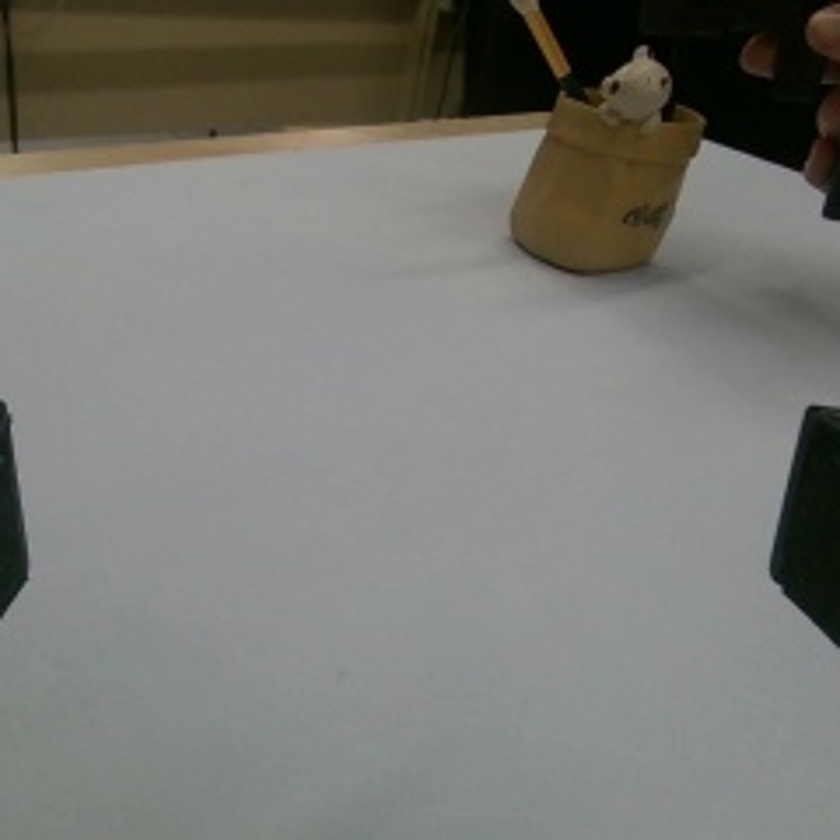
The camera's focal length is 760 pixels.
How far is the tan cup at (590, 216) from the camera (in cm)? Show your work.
Physical size ≈ 7.3 cm
Edges: (571, 271), (625, 123)
Size in pixels = sqrt((625 - 571)^2 + (271 - 123)^2) = 158 px
Depth = focal length * physical size / size in pixels = 760 * 7.3 / 158 = 35.1 cm
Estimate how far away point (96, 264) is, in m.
0.34
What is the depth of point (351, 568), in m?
0.21
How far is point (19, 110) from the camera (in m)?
1.49
